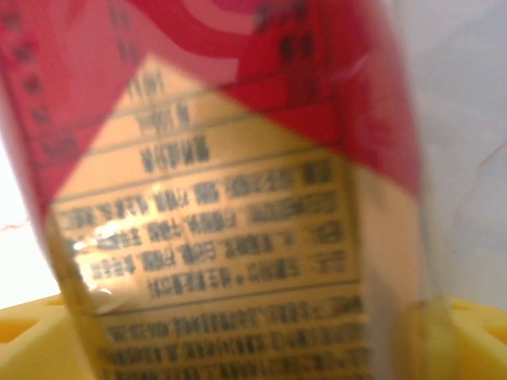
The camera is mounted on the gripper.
My camera shows the red-labelled bottle at (214, 198); should I move up or down in this frame to point straight at it?
A. up
B. down
A.
